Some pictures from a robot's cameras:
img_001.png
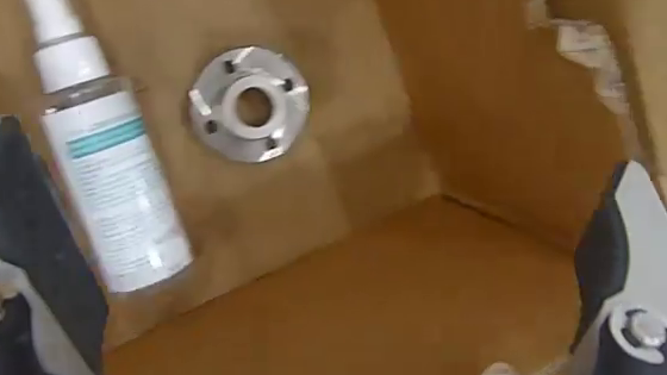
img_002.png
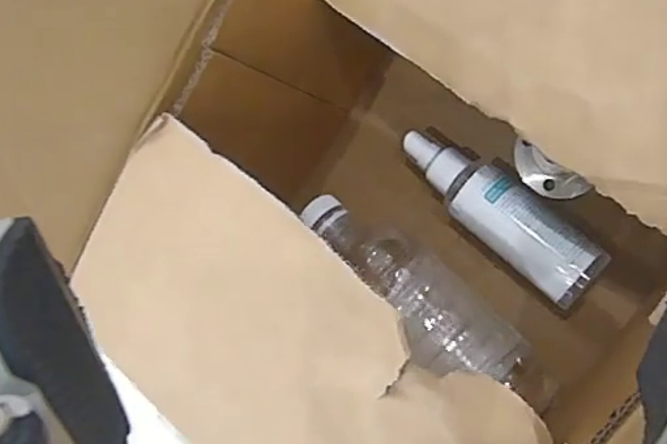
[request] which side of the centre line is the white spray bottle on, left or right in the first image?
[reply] left
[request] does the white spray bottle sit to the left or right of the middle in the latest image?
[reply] right
